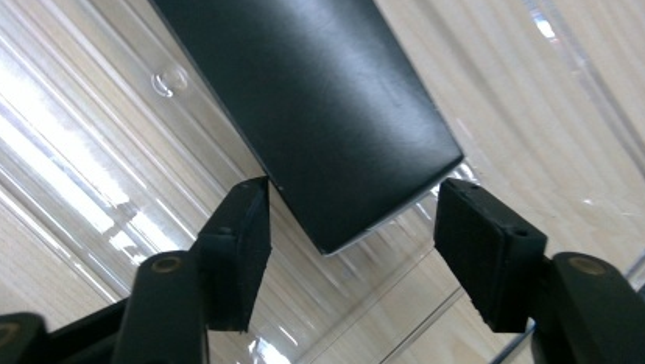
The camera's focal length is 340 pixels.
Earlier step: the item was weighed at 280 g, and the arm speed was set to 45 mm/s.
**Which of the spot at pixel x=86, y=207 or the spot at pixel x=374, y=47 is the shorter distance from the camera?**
Pretty sure it's the spot at pixel x=374, y=47.

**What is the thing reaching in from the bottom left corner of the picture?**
A black gripper finger

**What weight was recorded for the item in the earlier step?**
The item was recorded as weighing 280 g.

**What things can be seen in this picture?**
A dark rectangular box-like object, a clear ridged plastic surface or tray, a pale wood-grain surface and two black gripper fingers.

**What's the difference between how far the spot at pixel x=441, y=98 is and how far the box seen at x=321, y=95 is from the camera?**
The gap is 2.3 inches.

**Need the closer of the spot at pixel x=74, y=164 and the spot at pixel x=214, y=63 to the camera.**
It looks like the spot at pixel x=214, y=63 is nearer.

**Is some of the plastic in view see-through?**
Yes, it is clear.

